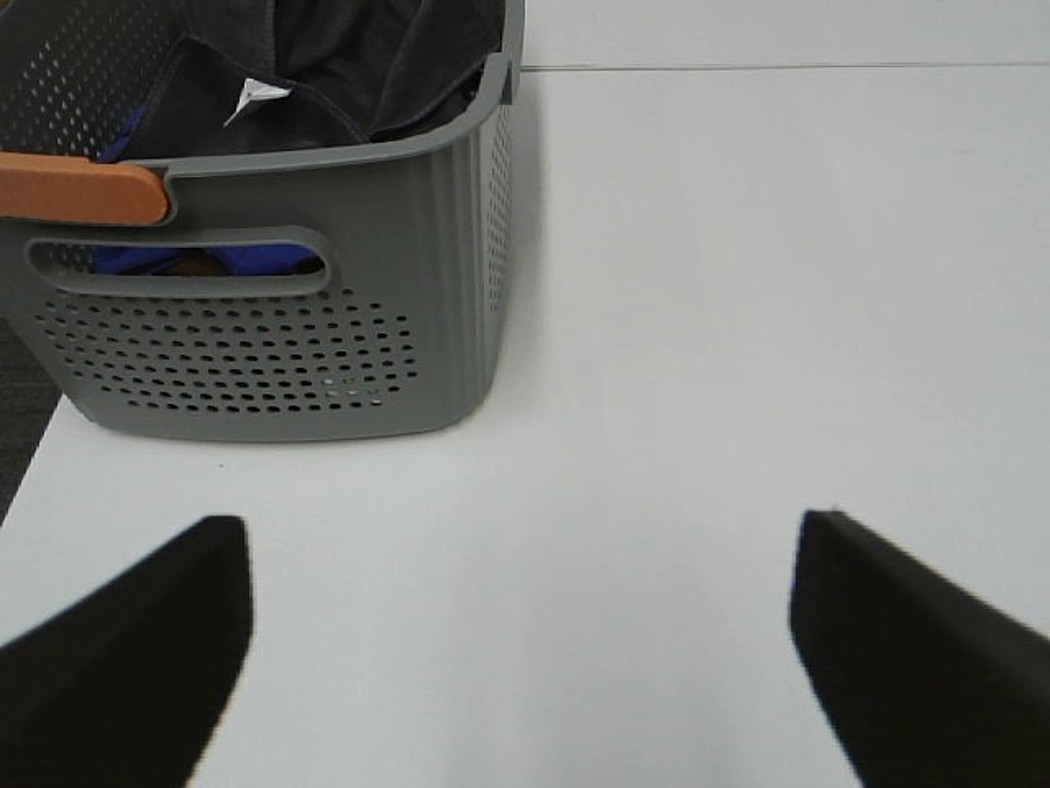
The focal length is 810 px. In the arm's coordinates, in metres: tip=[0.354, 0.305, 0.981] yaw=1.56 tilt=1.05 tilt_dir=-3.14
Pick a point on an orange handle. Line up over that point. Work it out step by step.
Orange handle: at (82, 187)
Spot straight below the gripper: below the picture
Error right in the picture ≈ -0.156 m
Error up in the picture ≈ 0.180 m
Picture right, in the arm's axes = (cos(yaw), sin(yaw)) = (cos(1.56), sin(1.56)) = (0.011, 1.000)
Picture up, in the arm's axes = (-sin(yaw), cos(yaw)) = (-1.000, 0.011)
Move = error right × picture right + error up × picture up = -0.156 × (0.011, 1.000) + 0.180 × (-1.000, 0.011) = (-0.182, -0.154) m
Target = tip + move = (0.354, 0.305) + (-0.182, -0.154) = (0.172, 0.151) m
Distance to move = √((-0.182)² + (-0.154)²) = 0.238 m
Already lined up (within 0.02 m)? 0.238 ≥ 0.02, so no
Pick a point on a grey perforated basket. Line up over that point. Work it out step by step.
Grey perforated basket: at (281, 352)
Spot straight below the gripper: below the picture
Error right in the picture ≈ -0.111 m
Error up in the picture ≈ 0.190 m
Picture right, in the arm's axes = (cos(yaw), sin(yaw)) = (cos(1.56), sin(1.56)) = (0.011, 1.000)
Picture up, in the arm's axes = (-sin(yaw), cos(yaw)) = (-1.000, 0.011)
Move = error right × picture right + error up × picture up = -0.111 × (0.011, 1.000) + 0.190 × (-1.000, 0.011) = (-0.191, -0.109) m
Target = tip + move = (0.354, 0.305) + (-0.191, -0.109) = (0.163, 0.196) m
Distance to move = √((-0.191)² + (-0.109)²) = 0.220 m
Already lined up (within 0.02 m)? 0.220 ≥ 0.02, so no
